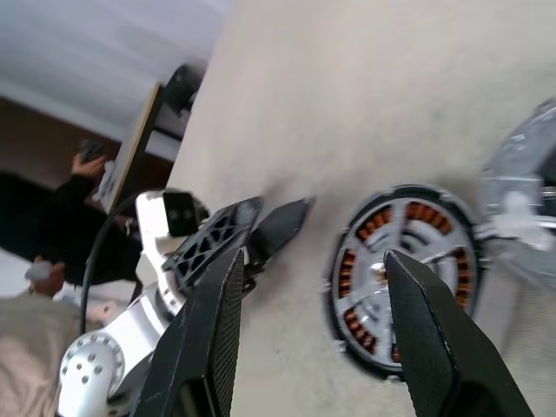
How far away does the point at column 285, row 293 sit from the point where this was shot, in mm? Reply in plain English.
I'd say 257 millimeters.
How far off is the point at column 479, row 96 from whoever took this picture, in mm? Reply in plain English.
Estimated at 176 millimeters.
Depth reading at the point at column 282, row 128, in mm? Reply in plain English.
345 millimeters or so.
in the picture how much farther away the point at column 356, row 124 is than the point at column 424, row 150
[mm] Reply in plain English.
The gap is 59 millimeters.
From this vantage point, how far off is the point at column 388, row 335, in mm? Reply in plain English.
It's about 157 millimeters away.
